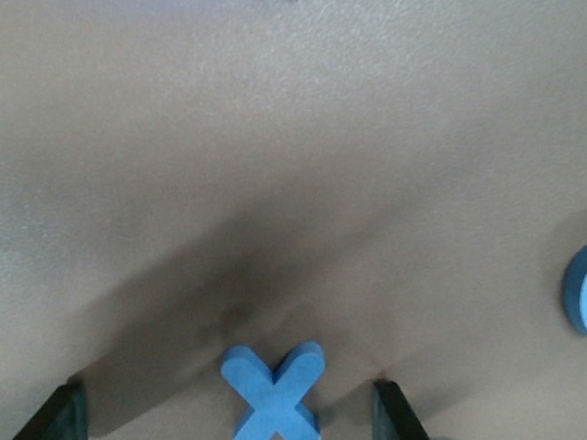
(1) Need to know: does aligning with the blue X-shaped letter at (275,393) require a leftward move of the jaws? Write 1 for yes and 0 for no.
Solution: 0
